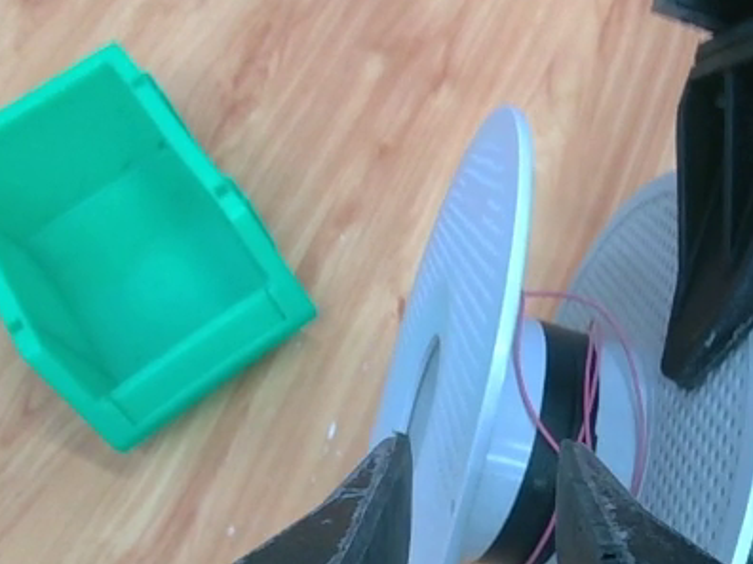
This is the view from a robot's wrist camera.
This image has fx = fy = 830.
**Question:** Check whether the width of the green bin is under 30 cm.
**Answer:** yes

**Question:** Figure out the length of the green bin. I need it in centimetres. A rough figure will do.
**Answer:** about 18 cm

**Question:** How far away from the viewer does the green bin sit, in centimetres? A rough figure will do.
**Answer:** about 47 cm

